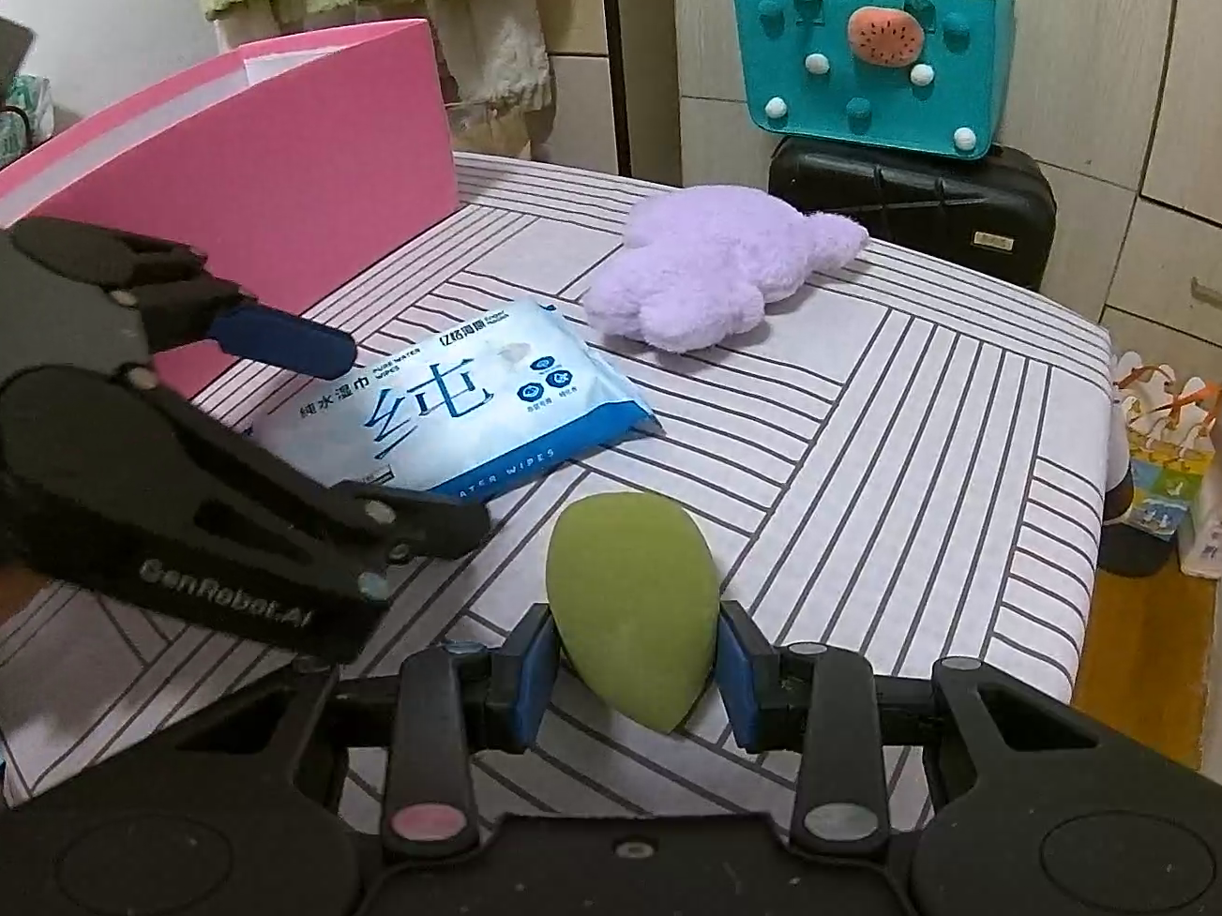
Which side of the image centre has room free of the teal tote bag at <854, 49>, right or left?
left

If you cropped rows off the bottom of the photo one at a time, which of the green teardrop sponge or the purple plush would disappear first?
the green teardrop sponge

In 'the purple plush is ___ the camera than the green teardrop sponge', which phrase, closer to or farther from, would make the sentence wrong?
closer to

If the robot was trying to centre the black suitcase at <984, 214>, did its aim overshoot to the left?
yes

